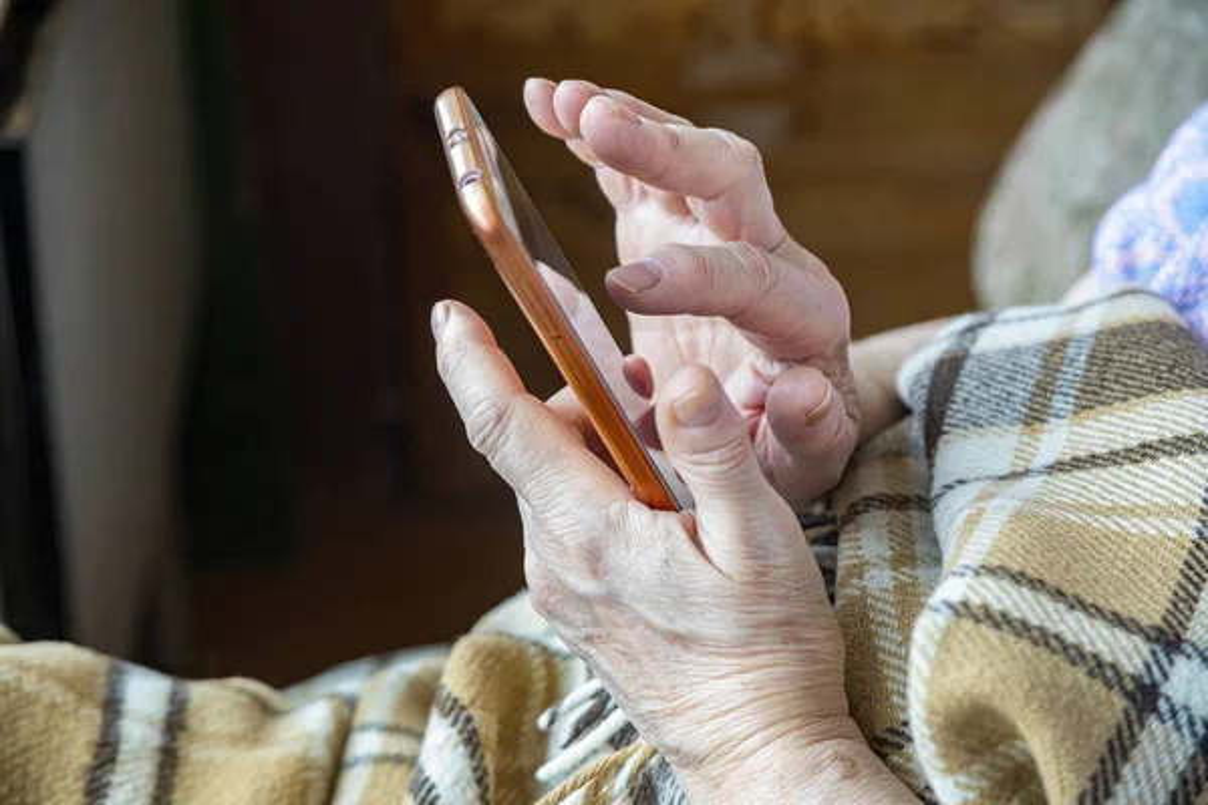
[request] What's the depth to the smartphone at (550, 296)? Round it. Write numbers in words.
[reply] Sixty-two centimetres.
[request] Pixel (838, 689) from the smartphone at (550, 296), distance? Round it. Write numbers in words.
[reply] Sixteen centimetres.
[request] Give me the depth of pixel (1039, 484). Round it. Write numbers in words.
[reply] Seventy centimetres.
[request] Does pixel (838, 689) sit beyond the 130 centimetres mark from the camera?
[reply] No.
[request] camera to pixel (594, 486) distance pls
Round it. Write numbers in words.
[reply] Sixty-eight centimetres.
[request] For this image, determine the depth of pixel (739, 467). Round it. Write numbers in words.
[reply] Sixty-five centimetres.
